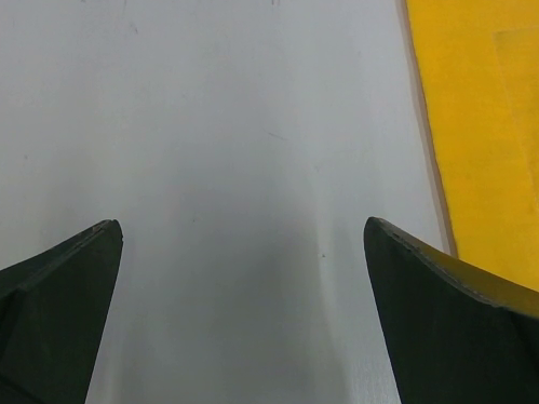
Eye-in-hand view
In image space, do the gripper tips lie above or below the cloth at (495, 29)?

In the camera image, the gripper tips are below the cloth at (495, 29).

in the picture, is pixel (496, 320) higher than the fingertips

No.

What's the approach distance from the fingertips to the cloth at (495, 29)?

12.0 centimeters.

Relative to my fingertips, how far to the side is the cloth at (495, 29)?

I'd say 13.3 centimeters right.

